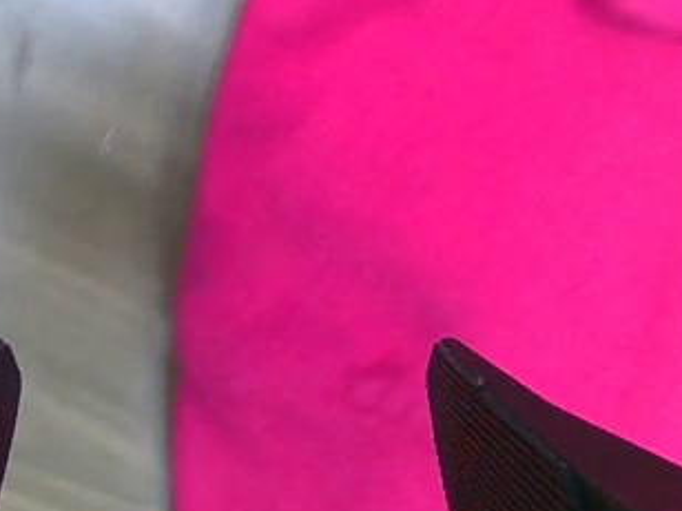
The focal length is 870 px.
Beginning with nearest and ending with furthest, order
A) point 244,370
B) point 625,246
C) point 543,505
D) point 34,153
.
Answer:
1. point 543,505
2. point 34,153
3. point 244,370
4. point 625,246

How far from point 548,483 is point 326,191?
0.128 m

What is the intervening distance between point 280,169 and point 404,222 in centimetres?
3.4

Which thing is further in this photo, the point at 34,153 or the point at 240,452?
the point at 240,452

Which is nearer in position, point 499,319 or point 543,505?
point 543,505

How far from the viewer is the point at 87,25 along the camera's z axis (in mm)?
190

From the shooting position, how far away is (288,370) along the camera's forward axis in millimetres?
218

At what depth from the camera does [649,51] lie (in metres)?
0.224

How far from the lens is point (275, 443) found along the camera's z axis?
220mm

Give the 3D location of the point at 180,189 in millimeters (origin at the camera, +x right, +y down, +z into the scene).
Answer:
(-38, -16, 203)

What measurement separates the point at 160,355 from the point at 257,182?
0.160 ft

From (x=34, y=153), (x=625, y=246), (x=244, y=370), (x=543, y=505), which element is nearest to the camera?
(x=543, y=505)

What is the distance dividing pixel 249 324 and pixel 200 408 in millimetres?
25

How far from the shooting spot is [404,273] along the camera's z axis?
0.221 metres

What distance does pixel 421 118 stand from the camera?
213 mm

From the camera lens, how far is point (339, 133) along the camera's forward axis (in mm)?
209

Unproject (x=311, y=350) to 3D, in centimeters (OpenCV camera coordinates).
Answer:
(-0.8, 2.4, 21.8)

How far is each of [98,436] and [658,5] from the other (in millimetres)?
175

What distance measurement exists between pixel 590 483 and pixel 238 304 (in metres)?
0.134

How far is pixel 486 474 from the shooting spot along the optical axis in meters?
0.117

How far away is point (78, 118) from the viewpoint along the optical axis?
19.4cm

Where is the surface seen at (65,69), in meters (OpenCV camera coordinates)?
(-0.062, -0.042, 0.191)

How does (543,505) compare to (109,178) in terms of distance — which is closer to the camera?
(543,505)
